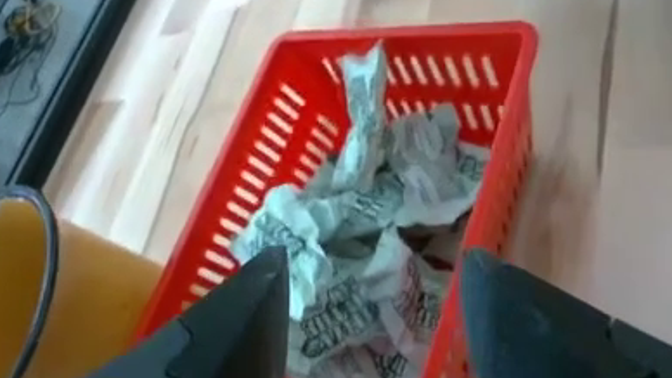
Prompt: the depth at the surface at <272, 49>?
Response: approximately 23.4 cm

Prompt: Range to the surface at <449, 195>?
Response: approximately 19.8 cm

Prompt: is the surface at <231, 94> nearer to camera compared to the surface at <371, 143>
Response: nope

Prompt: Judging from the image, how far is the surface at <342, 122> from the surface at <449, 195>?
Response: approximately 7.9 cm

Prompt: How far does the surface at <541, 179> lie from the point of view of this shot?
Response: approximately 21.2 cm

Prompt: The surface at <520, 92> or the surface at <342, 122>, which one's closer?
Response: the surface at <520, 92>

